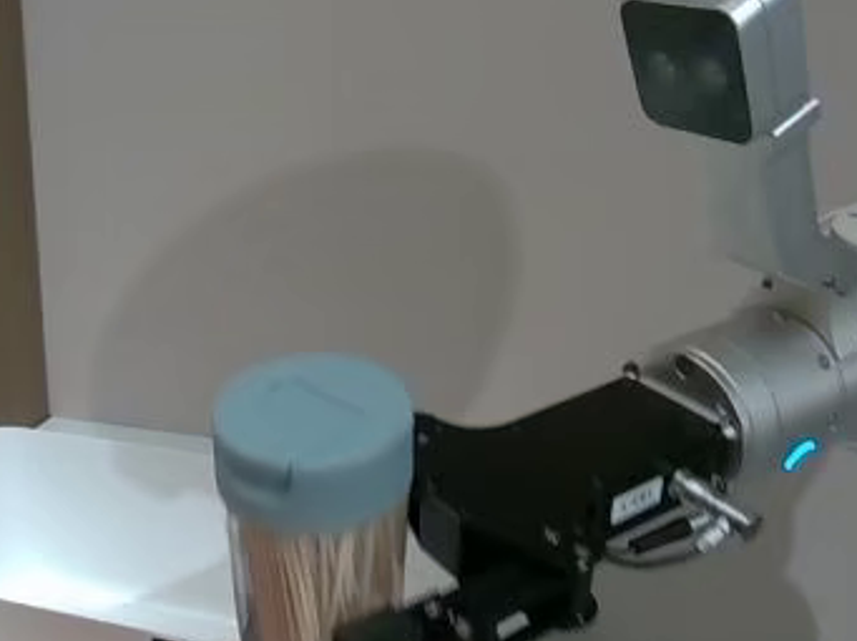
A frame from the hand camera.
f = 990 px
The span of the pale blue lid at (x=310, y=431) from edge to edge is 2 inches.
